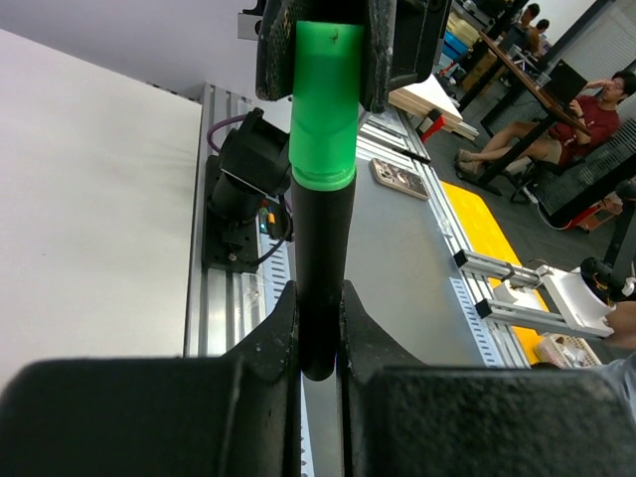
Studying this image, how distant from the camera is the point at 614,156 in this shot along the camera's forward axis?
386.7 cm

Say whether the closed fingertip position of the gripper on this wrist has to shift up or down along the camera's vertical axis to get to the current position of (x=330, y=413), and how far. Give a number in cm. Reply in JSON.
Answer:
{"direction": "down", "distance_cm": 17.4}

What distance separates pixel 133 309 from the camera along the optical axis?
388 mm

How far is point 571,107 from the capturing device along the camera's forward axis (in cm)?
329.7

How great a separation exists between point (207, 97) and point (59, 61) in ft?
0.715

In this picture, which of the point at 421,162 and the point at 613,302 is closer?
the point at 613,302

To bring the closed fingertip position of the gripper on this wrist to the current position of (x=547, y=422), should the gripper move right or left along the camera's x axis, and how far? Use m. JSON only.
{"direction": "right", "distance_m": 0.020}

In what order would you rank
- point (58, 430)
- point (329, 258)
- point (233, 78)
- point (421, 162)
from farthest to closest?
point (421, 162) > point (233, 78) > point (329, 258) > point (58, 430)

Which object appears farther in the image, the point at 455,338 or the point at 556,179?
the point at 556,179

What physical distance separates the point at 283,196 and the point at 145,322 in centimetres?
28.4

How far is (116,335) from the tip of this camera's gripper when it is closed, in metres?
0.298

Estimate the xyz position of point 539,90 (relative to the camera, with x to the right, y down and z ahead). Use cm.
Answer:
(172.7, -120.0, 309.1)

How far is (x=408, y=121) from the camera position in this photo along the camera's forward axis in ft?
3.734

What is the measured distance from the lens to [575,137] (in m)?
3.433

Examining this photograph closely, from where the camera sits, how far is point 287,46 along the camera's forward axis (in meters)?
0.077

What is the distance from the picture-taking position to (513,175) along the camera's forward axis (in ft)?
13.609

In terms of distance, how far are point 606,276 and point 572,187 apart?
395.3 centimetres

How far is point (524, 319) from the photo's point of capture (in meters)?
0.738

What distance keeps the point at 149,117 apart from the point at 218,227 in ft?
0.727

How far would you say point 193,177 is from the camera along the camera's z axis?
1.790 ft

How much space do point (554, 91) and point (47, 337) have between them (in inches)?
150.72

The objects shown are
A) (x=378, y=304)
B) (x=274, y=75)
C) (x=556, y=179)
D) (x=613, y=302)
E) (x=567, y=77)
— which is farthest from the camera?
(x=556, y=179)

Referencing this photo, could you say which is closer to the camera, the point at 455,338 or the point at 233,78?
the point at 455,338

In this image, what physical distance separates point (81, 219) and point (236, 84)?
42.4cm

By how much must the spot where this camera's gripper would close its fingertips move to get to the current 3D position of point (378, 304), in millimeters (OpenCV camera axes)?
(83, 77, 432)

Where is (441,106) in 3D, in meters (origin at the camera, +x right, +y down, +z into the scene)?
(0.337, -0.382, 1.108)

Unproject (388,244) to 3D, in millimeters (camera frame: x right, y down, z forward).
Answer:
(114, 8, 691)
